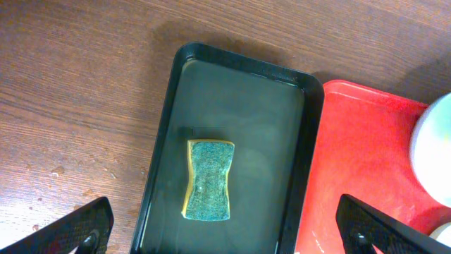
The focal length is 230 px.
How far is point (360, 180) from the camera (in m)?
0.336
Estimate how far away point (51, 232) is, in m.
0.065
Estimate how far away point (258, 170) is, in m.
0.307
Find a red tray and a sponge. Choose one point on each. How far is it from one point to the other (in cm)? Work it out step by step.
Red tray: at (361, 163), depth ≈ 33.7 cm
Sponge: at (210, 152), depth ≈ 27.0 cm
Gap in the image plane ≈ 22.0 cm
Depth gap = 33.7 − 27.0 = 6.7 cm
Distance = √(gap in the image plane² + depth gap²) = √(22.0² + 6.7²) = 23.0 cm
